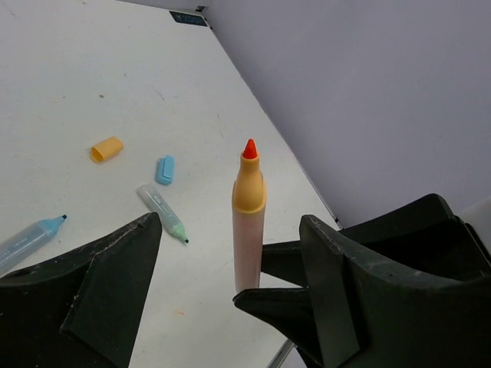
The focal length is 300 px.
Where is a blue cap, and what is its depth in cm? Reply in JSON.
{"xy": [164, 175], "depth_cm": 45.5}
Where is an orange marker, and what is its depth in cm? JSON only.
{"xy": [249, 185], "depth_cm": 11.9}
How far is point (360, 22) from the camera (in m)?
0.618
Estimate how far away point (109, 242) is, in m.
0.104
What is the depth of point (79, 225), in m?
0.363
